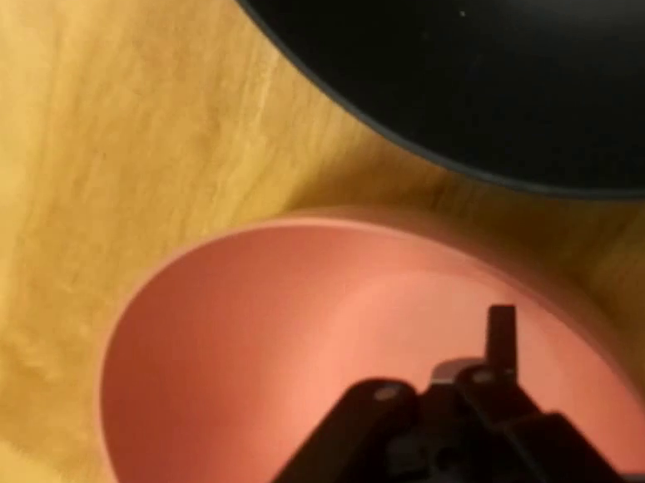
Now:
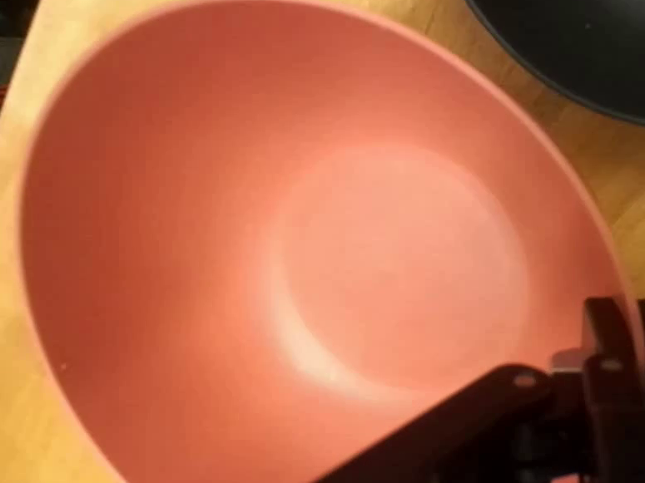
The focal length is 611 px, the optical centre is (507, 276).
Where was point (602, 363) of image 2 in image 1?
on the gripper
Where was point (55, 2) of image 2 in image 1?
out of view
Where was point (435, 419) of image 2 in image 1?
on the gripper
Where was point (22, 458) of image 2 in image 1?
out of view
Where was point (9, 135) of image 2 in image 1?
out of view
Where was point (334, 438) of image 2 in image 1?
out of view
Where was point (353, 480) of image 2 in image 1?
on the gripper
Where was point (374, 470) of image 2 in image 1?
on the gripper
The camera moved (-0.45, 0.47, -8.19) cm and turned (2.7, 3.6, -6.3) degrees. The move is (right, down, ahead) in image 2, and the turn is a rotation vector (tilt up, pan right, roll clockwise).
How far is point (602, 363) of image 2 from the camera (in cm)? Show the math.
In image 1: it moves with the camera, so can't triangulate
Depth by eye ≈ 12.7 cm
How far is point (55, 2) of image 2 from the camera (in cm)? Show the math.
In image 1: out of view, so can't triangulate
Depth by eye ≈ 28.0 cm
